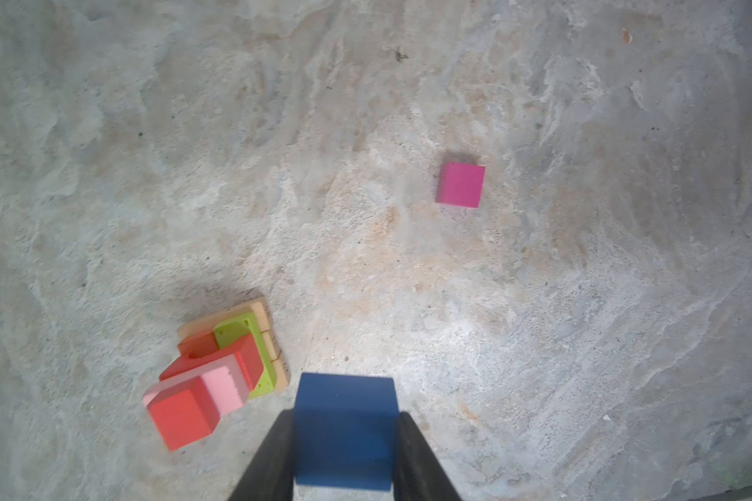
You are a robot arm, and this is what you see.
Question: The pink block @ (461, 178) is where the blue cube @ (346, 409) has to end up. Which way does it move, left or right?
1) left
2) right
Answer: 2)

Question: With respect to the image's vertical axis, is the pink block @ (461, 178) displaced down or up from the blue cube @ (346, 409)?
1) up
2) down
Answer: 1)

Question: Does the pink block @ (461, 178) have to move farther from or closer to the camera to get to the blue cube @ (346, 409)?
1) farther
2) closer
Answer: 2)

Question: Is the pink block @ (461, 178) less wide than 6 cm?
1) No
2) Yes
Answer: 2)

